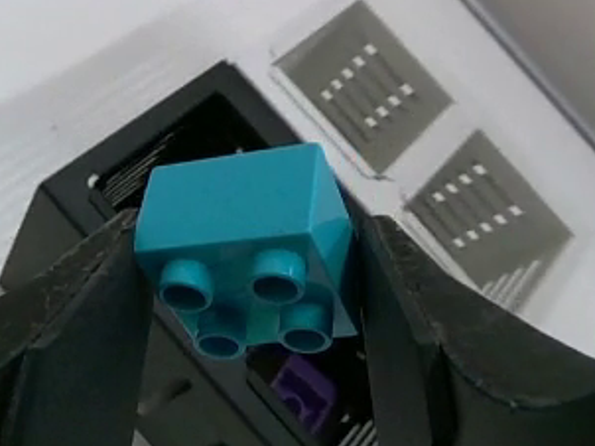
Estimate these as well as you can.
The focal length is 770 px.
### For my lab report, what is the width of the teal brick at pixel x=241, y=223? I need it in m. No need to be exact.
0.04 meters

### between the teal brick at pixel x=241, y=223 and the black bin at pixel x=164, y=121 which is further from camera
the black bin

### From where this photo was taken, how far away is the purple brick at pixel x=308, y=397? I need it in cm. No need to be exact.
39 centimeters

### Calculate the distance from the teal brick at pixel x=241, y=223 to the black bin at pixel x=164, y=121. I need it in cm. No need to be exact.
21 centimeters

